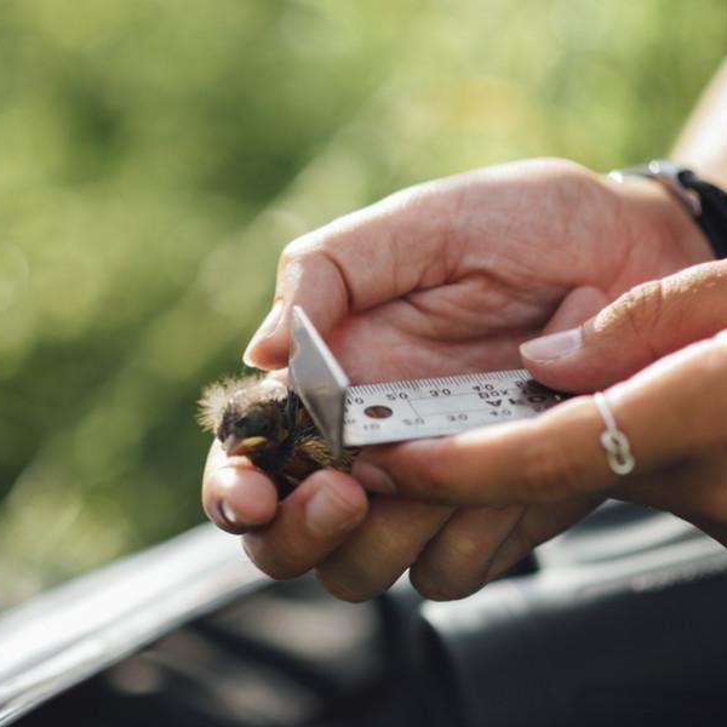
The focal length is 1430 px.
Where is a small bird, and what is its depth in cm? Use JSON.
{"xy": [268, 429], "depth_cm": 37.9}
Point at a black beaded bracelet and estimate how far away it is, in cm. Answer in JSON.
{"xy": [704, 207], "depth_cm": 45.5}
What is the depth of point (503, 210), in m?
0.437
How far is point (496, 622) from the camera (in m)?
0.413
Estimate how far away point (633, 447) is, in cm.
31.7
